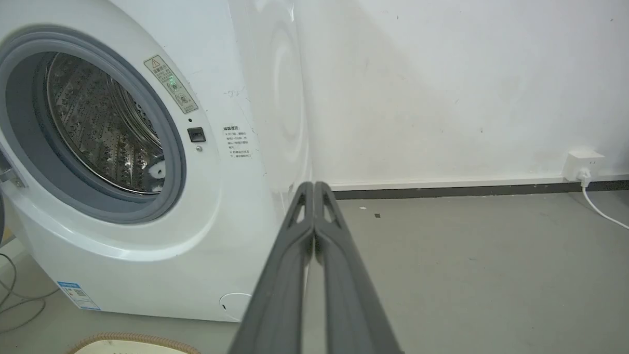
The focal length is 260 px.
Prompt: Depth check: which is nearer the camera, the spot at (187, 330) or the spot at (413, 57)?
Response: The closer one is the spot at (187, 330).

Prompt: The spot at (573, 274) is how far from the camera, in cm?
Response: Around 63.8 cm.

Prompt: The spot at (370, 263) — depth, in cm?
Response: That's 73.9 cm.

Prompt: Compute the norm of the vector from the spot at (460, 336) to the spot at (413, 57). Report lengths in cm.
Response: Just about 72.0 cm.

